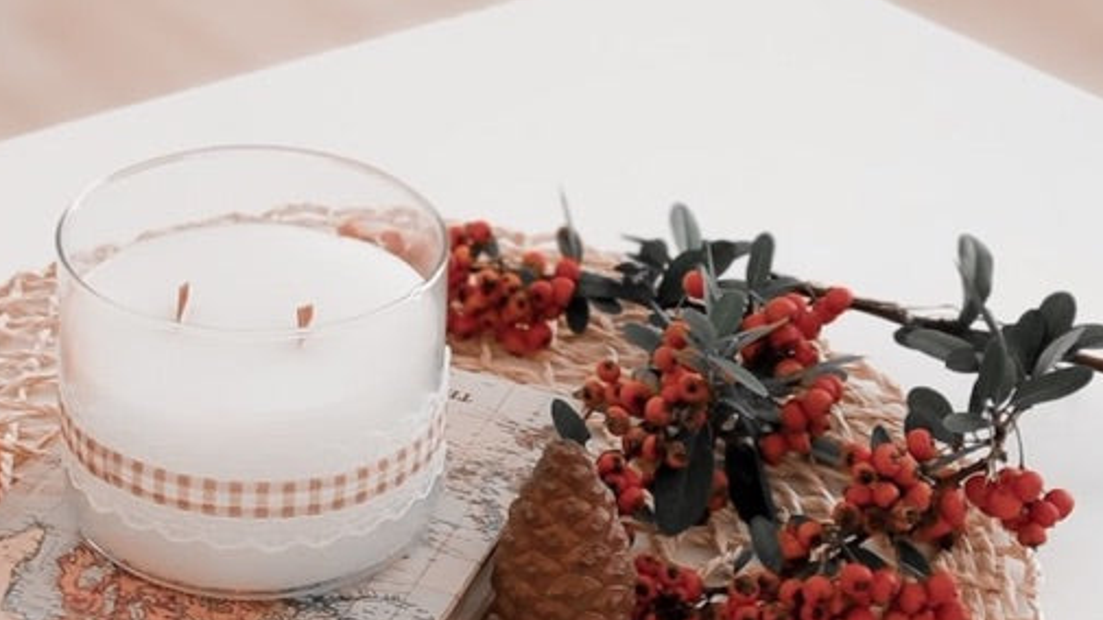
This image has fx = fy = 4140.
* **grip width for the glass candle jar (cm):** 9.8
